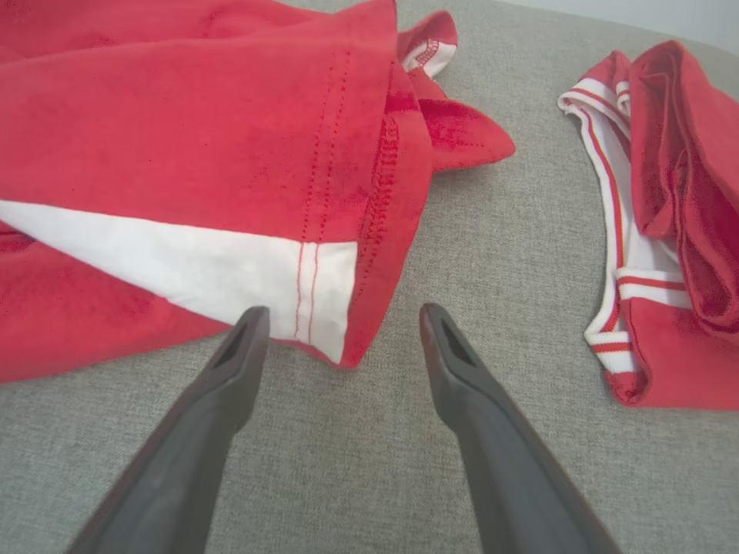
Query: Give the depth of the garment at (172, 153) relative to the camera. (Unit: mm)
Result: Approximately 126 millimetres
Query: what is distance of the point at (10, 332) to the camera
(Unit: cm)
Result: Approximately 12.0 centimetres
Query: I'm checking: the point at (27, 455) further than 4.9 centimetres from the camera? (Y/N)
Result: Y
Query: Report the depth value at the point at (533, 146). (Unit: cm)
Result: Approximately 20.2 centimetres
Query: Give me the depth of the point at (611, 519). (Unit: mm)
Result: Approximately 125 millimetres
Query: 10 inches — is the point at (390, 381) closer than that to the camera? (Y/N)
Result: Y
